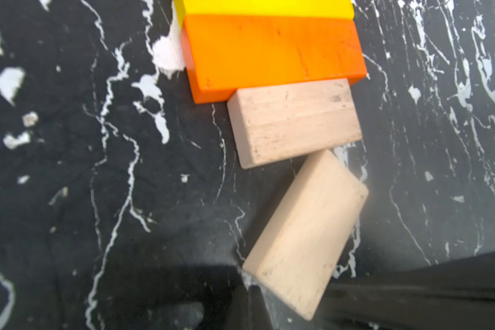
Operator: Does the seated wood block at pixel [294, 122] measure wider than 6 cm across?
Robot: no
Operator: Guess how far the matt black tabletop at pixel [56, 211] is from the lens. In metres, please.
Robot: 0.081 m
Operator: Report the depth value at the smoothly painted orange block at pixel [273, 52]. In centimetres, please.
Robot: 10.3 cm
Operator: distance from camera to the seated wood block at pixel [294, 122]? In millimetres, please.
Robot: 103 mm
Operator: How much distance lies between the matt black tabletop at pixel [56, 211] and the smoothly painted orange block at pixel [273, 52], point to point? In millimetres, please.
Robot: 96 mm
